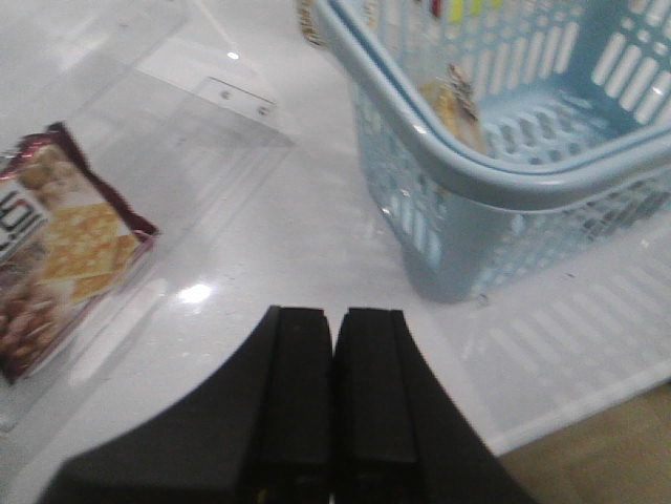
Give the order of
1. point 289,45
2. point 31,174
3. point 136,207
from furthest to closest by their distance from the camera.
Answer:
1. point 289,45
2. point 136,207
3. point 31,174

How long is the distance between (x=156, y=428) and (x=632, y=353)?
0.400 meters

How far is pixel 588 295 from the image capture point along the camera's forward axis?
0.408 meters

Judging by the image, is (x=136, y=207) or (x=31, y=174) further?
(x=136, y=207)

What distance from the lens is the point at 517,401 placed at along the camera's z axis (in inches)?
14.28

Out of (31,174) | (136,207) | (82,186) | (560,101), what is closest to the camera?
(31,174)

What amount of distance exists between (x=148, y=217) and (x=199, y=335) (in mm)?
129

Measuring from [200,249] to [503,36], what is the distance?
32.0cm

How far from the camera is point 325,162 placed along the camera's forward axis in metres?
0.494

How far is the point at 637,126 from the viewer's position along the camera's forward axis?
0.483m

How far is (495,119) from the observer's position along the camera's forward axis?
0.511 m

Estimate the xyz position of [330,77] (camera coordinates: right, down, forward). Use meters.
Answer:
(-0.006, -0.166, 0.566)

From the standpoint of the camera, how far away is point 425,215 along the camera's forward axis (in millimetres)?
352

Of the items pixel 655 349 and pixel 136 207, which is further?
pixel 136 207

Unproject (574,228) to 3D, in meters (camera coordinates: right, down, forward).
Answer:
(0.165, 0.000, 0.360)

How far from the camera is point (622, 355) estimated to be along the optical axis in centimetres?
38.0

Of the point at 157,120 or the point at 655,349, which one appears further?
the point at 157,120

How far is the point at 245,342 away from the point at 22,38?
0.672 meters

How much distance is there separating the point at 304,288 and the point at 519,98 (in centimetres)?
29.2

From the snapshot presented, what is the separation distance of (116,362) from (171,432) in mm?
351

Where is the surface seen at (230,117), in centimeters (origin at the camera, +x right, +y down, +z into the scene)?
(-11.0, -11.5, 53.2)

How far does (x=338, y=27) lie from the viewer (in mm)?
307

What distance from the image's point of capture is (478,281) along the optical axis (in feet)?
1.232
